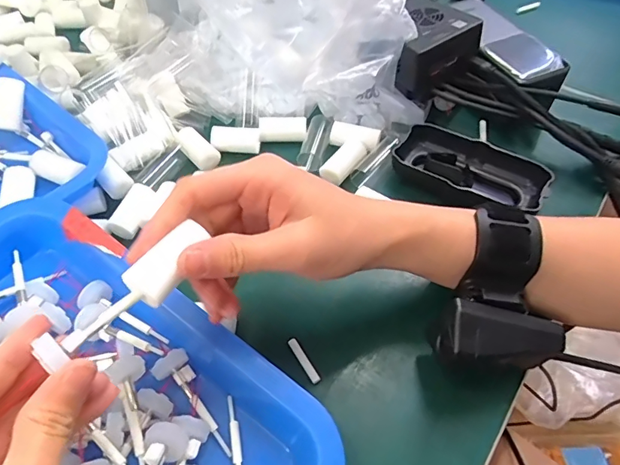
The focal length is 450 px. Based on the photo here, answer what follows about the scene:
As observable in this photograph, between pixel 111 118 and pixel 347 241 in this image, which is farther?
pixel 111 118

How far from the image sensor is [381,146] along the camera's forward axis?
1.245 ft

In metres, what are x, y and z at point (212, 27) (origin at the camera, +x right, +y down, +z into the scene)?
(-0.088, -0.185, 0.408)

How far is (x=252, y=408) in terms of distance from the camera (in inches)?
10.13

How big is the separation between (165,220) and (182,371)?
0.322 feet

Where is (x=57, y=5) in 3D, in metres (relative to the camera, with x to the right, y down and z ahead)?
(-0.291, -0.261, 0.511)

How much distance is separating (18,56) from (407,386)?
1.497ft

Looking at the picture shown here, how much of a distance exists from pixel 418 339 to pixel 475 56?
23.9 cm

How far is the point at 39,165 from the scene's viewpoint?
1.110 ft

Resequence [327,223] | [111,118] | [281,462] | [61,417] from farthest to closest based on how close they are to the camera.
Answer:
[111,118] > [281,462] > [327,223] > [61,417]

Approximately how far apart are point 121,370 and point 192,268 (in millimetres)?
88

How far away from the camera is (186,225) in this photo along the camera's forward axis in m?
0.21

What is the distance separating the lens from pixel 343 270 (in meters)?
0.23

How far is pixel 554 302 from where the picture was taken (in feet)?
0.89

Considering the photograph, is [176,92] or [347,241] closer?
[347,241]

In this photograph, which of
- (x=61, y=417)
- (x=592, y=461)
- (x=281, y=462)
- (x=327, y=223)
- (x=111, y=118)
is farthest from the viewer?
(x=592, y=461)

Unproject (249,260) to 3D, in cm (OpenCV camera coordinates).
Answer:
(-2.8, 1.3, 21.0)

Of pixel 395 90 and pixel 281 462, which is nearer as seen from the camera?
pixel 281 462

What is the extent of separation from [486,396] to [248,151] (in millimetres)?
252

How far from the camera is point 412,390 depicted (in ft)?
0.89

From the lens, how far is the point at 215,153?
0.38 metres

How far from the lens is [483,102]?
371 mm

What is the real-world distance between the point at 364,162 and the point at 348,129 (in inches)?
1.27
